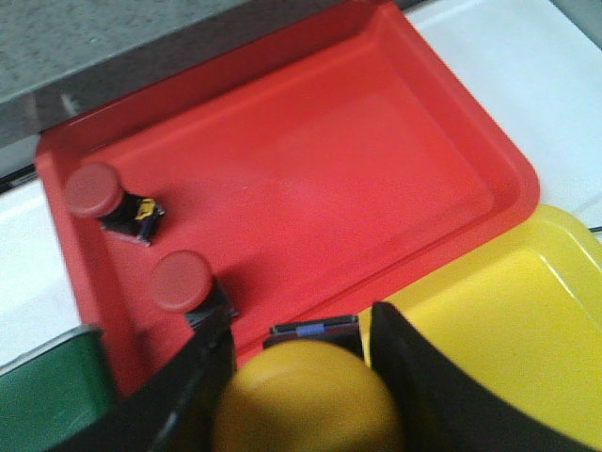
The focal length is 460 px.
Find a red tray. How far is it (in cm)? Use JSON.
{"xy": [321, 159], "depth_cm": 38.8}
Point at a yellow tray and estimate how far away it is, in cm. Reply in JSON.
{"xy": [511, 311], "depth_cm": 32.5}
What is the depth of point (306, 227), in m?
0.363
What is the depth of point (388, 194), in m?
0.370
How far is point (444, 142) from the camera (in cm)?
38.6
